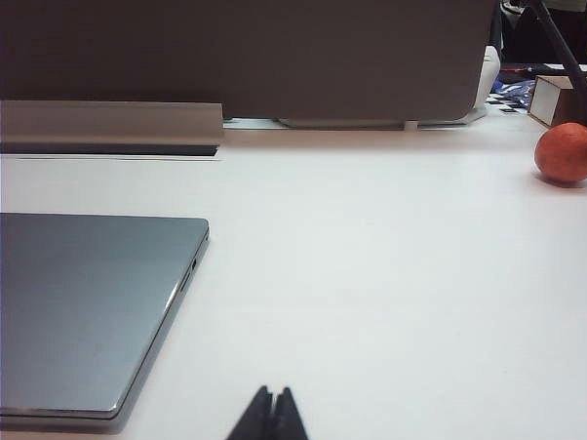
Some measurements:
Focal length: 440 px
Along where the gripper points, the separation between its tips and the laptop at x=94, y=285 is two hundred nine millimetres.
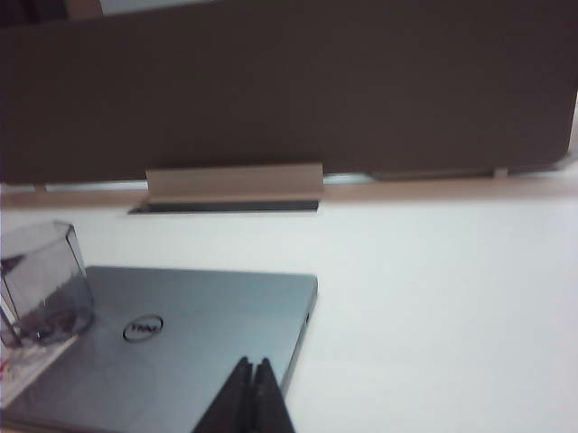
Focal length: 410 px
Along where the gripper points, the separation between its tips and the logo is two hundred thirty-six millimetres.
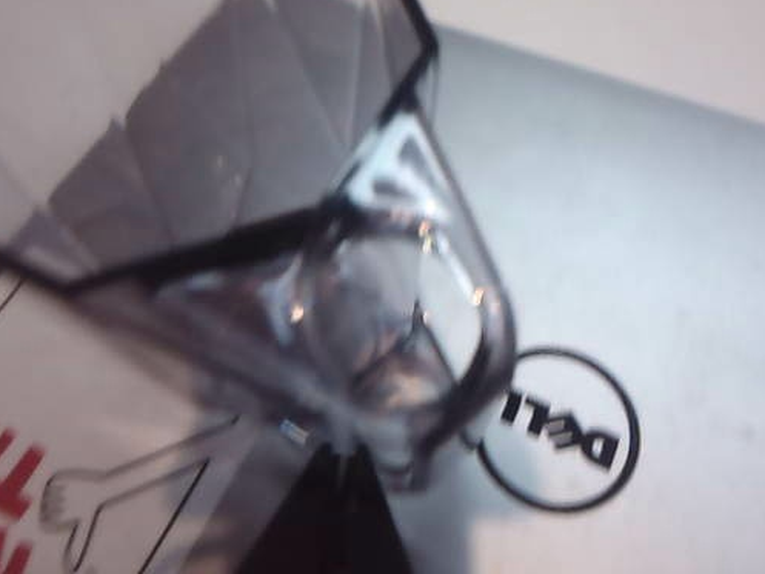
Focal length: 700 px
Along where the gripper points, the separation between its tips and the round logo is fifty-two millimetres.
